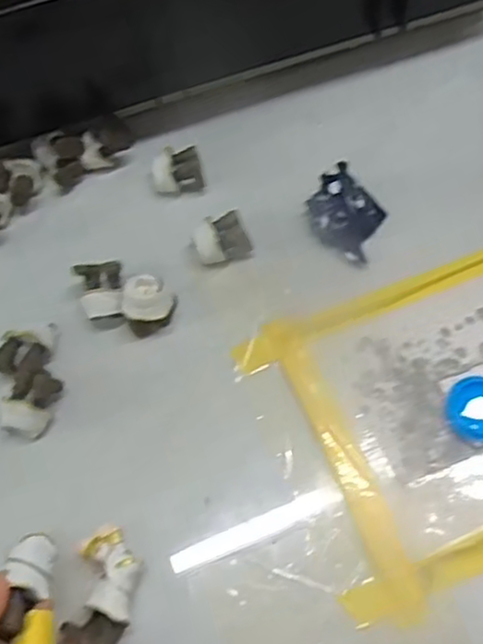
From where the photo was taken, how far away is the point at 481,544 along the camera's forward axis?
283mm

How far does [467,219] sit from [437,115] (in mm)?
71

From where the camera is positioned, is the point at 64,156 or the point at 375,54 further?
the point at 375,54

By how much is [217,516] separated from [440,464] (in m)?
0.100

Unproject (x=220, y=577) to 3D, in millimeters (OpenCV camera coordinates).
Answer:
(-9, 107, 290)

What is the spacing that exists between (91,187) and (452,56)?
227 millimetres

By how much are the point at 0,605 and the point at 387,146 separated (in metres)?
0.291

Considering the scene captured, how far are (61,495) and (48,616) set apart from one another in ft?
0.190

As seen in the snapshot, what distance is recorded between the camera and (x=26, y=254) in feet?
1.204

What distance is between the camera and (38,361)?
327mm

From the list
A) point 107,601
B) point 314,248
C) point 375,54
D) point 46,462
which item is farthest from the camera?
point 375,54

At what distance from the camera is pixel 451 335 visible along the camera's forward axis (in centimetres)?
32.5

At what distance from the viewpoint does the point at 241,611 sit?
0.935ft

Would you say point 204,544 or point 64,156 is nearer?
point 204,544

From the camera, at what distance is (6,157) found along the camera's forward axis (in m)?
0.374

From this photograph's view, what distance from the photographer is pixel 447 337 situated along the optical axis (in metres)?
0.324

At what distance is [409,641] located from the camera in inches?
10.73

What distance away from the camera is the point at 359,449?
305 millimetres

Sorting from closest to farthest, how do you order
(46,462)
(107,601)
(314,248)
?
(107,601) → (46,462) → (314,248)

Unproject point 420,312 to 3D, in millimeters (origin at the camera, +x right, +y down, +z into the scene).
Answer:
(86, -4, 331)

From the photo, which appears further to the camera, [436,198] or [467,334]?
[436,198]

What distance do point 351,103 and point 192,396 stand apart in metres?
0.196

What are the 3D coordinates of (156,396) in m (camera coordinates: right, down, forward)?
(-0.040, 0.035, 0.329)
